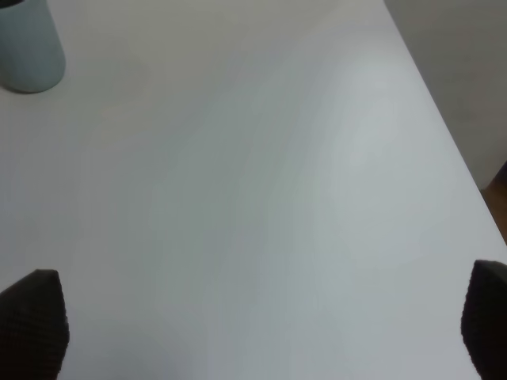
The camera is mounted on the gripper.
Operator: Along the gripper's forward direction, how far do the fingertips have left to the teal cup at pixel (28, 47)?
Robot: 31.0 cm forward.
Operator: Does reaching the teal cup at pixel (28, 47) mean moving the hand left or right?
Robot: Left!
